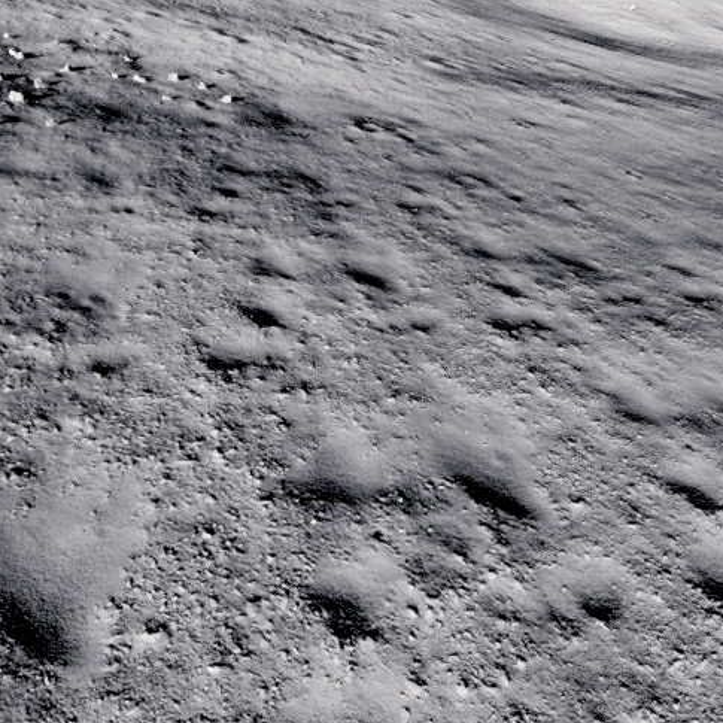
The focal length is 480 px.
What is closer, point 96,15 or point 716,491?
point 716,491

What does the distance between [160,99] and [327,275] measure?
9.63 m

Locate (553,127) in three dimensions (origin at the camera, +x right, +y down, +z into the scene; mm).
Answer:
(6681, -8097, 15935)

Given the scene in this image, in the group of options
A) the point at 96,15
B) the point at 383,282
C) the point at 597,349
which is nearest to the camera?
the point at 597,349

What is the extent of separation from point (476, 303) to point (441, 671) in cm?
528

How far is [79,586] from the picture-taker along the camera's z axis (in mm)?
4058

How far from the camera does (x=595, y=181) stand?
12433mm

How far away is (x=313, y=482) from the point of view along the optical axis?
4931 millimetres

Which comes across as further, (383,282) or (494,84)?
(494,84)

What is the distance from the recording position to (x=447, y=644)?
3.90 meters

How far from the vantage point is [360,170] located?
1126 cm

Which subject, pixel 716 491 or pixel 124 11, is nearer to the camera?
pixel 716 491

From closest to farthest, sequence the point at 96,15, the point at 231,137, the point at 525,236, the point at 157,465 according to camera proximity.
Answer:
1. the point at 157,465
2. the point at 525,236
3. the point at 231,137
4. the point at 96,15

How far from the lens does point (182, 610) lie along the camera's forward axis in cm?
397

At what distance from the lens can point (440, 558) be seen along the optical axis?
443cm

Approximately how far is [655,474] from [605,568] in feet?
5.02

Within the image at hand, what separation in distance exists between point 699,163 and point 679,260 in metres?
8.09

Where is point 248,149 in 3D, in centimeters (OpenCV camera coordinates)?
(-265, -504, 1148)

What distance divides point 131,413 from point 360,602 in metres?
3.17

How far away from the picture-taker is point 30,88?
12993 mm

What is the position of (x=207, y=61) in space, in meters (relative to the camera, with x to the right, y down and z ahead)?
(-5.39, -10.65, 17.20)

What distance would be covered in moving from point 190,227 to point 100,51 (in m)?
12.7

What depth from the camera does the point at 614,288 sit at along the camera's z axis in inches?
330
